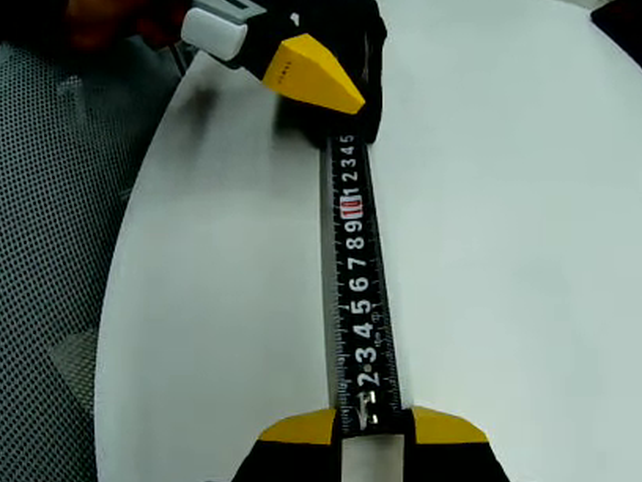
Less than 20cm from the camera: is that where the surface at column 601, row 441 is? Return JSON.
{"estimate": true}
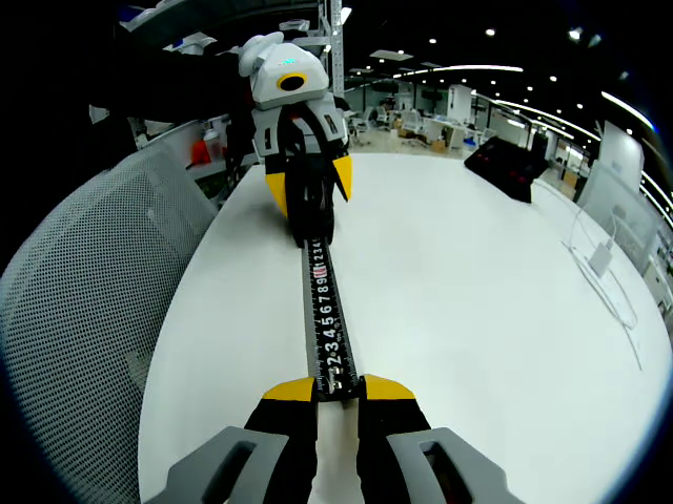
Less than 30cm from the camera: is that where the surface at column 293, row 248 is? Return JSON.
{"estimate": true}
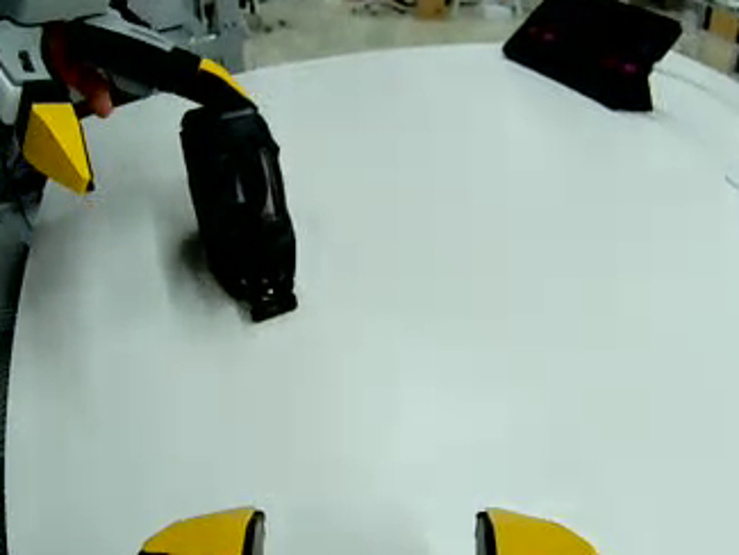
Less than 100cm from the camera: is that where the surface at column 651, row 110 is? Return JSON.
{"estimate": true}
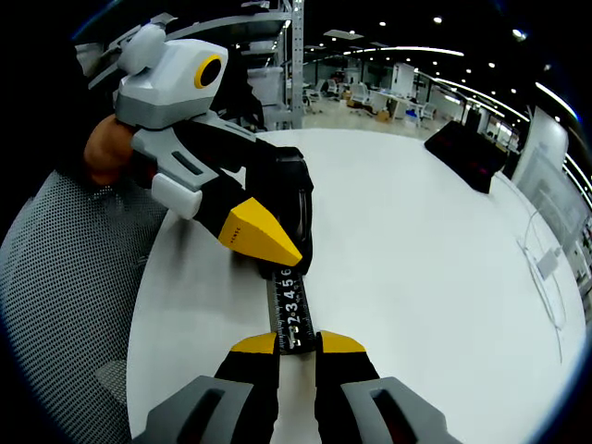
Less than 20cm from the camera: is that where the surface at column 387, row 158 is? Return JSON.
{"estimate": false}
